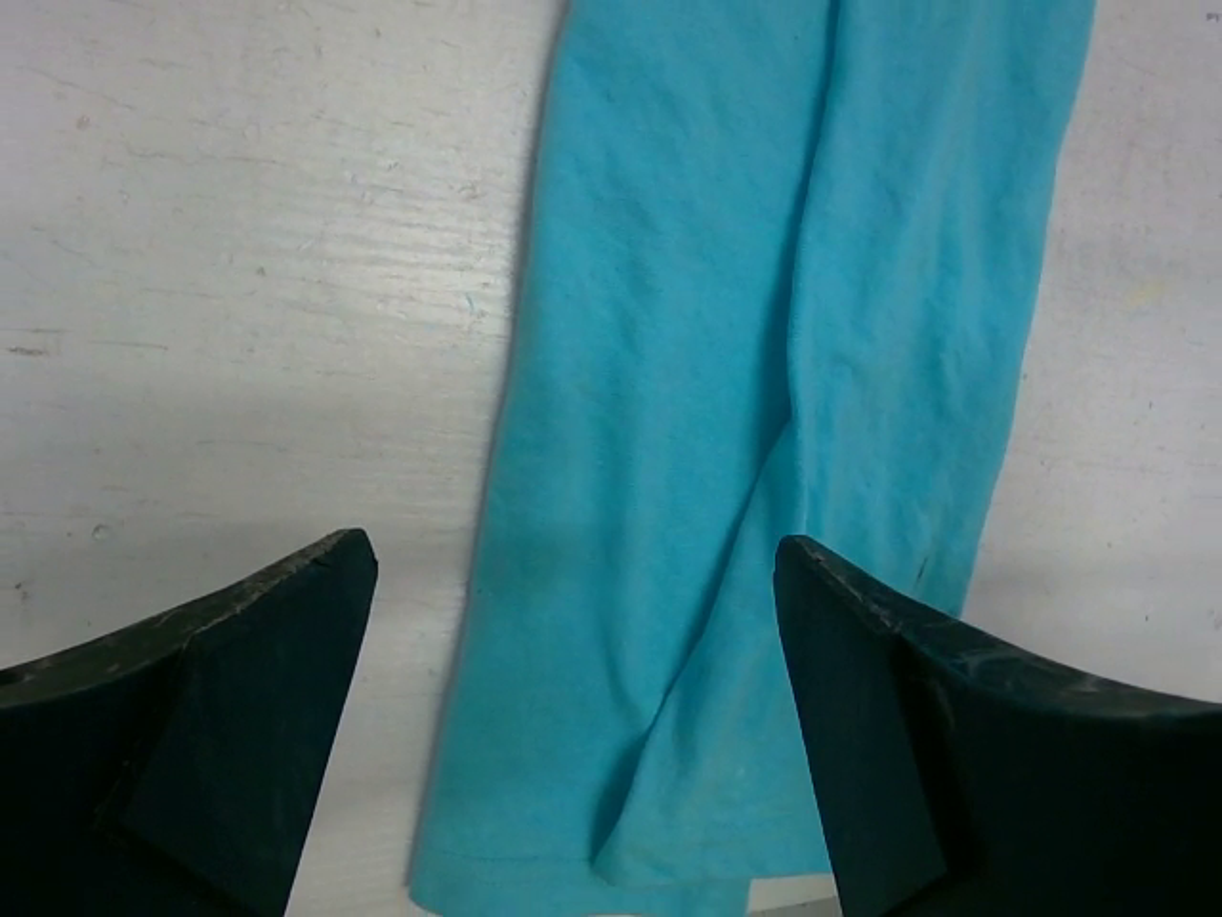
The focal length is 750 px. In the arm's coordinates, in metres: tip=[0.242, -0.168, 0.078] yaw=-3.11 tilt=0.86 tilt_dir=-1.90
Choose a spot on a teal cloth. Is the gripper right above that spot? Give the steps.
Teal cloth: pixel (795, 191)
Where the gripper would land: (492, 507)
Gap right in the image ≈ 0.094 m
Gap up in the image ≈ 0.092 m
Image right, in the arm's axes = (cos(yaw), sin(yaw)) = (cos(-3.11), sin(-3.11)) = (-1.000, -0.032)
Image up, in the arm's axes = (-sin(yaw), cos(yaw)) = (0.032, -1.000)
Move = gap right × image right + gap up × image up = 0.094 × (-1.000, -0.032) + 0.092 × (0.032, -1.000) = (-0.091, -0.095) m
Target = tip + move = (0.242, -0.168) + (-0.091, -0.095) = (0.151, -0.263) m
Length of the move = √((-0.091)² + (-0.095)²) = 0.132 m
Lined up (within 0.02 m)? 0.132 ≥ 0.02, so no
